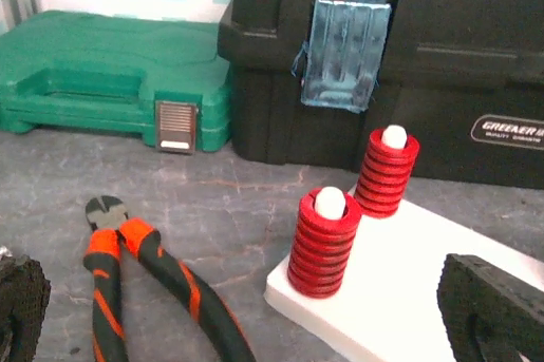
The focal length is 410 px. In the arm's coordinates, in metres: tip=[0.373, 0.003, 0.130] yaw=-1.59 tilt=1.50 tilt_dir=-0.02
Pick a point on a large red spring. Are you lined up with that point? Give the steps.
Large red spring: pixel (323, 242)
Spot straight below the gripper: below the picture
Error right in the picture ≈ 0.036 m
Error up in the picture ≈ 0.082 m
Picture right, in the arm's axes = (cos(yaw), sin(yaw)) = (cos(-1.59), sin(-1.59)) = (-0.019, -1.000)
Picture up, in the arm's axes = (-sin(yaw), cos(yaw)) = (1.000, -0.019)
Move = error right * picture right + error up * picture up = 0.036 * (-0.019, -1.000) + 0.082 * (1.000, -0.019) = (0.081, -0.038) m
Goal = tip + move = (0.373, 0.003) + (0.081, -0.038) = (0.454, -0.035) m
Distance to move = sqrt(0.081^2 + (-0.038)^2) = 0.089 m
Lined up (within 0.02 m)? 0.089 >= 0.02, so no
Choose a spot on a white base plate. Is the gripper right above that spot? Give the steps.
White base plate: pixel (381, 321)
Spot straight below the gripper: below the picture
Error right in the picture ≈ 0.070 m
Error up in the picture ≈ 0.071 m
Picture right, in the arm's axes = (cos(yaw), sin(yaw)) = (cos(-1.59), sin(-1.59)) = (-0.019, -1.000)
Picture up, in the arm's axes = (-sin(yaw), cos(yaw)) = (1.000, -0.019)
Move = error right * picture right + error up * picture up = 0.070 * (-0.019, -1.000) + 0.071 * (1.000, -0.019) = (0.070, -0.071) m
Goal = tip + move = (0.373, 0.003) + (0.070, -0.071) = (0.443, -0.068) m
Distance to move = sqrt(0.070^2 + (-0.071)^2) = 0.100 m
Lined up (within 0.02 m)? 0.100 >= 0.02, so no
